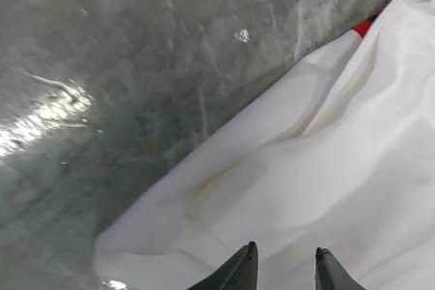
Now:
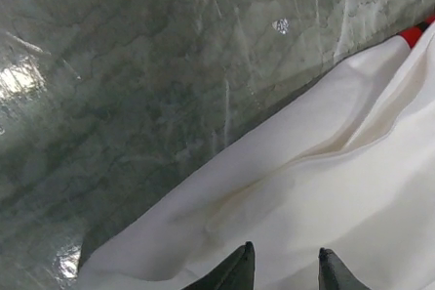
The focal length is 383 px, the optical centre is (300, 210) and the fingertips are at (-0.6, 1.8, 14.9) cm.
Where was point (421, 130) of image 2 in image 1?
[385, 111]
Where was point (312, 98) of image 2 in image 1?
[274, 93]
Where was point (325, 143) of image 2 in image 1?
[288, 130]
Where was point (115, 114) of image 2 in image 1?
[110, 125]
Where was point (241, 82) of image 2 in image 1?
[213, 87]
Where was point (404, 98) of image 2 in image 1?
[358, 84]
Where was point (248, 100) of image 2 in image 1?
[221, 101]
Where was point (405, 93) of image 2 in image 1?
[360, 80]
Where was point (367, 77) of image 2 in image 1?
[324, 70]
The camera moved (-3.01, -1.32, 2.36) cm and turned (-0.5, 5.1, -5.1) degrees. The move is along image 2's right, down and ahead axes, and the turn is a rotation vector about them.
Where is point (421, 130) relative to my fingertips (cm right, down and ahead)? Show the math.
Same point in image 1: (385, 111)
Lens distortion: small
Without the rotation = (385, 111) rotated by (0.5, -5.1, 5.1) degrees = (358, 115)
Disparity in x = 358 - 421 = -63 px
Pixels from centre = 358 - 300 = 58 px
Depth = (focal length * move right - pixels from centre * move ahead) / disparity = (383 * (-3.01) - 58 * 2.36) / (-63) = (-1152.83 - 136.88) / (-63) = -1289.71 / (-63) = 20.5 cm
Right of the camera = (x - centre x) * depth / focal length = (421 - 300) * 20.5 / 383 = 6.5 cm
Down from the camera = (y - centre y) * depth / focal length = (130 - 210) * 20.5 / 383 = -4.3 cm
Offset = (right, down, depth) - fingertips = (6.5, -4.3, 20.5) - (-0.6, 1.8, 14.9) = (7.1, -6.1, 5.6) cm
Between the fingers? no
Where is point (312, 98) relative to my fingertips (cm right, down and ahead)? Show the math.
Same point in image 1: (274, 93)
Lens distortion: small
Without the rotation = (274, 93) rotated by (0.5, -5.1, 5.1) degrees = (250, 85)
Disparity in x = 250 - 312 = -62 px
Pixels from centre = 250 - 300 = -50 px
Depth = (focal length * move right - pixels from centre * move ahead) / disparity = (383 * (-3.01) - (-50) * 2.36) / (-62) = (-1152.83 - (-118)) / (-62) = -1034.83 / (-62) = 16.7 cm
Right of the camera = (x - centre x) * depth / focal length = (312 - 300) * 16.7 / 383 = 0.5 cm
Down from the camera = (y - centre y) * depth / focal length = (98 - 210) * 16.7 / 383 = -4.9 cm
Offset = (right, down, depth) - fingertips = (0.5, -4.9, 16.7) - (-0.6, 1.8, 14.9) = (1.1, -6.7, 1.8) cm
Between the fingers? no
